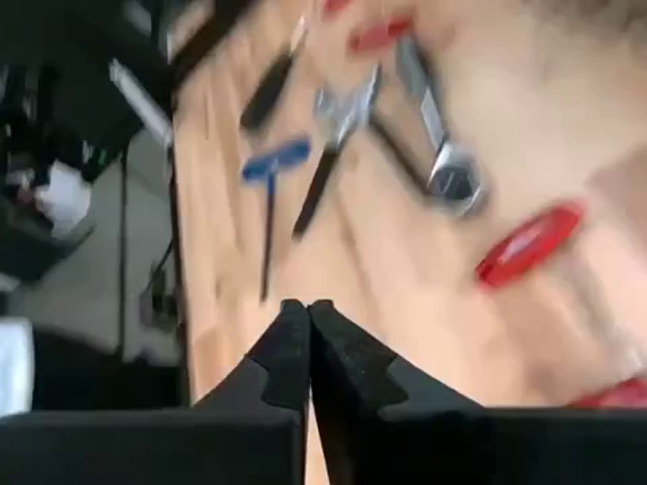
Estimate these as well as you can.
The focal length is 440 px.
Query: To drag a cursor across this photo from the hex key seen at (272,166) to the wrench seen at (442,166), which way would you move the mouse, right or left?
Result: right
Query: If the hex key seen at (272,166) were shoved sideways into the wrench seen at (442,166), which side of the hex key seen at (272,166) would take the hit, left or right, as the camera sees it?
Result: right
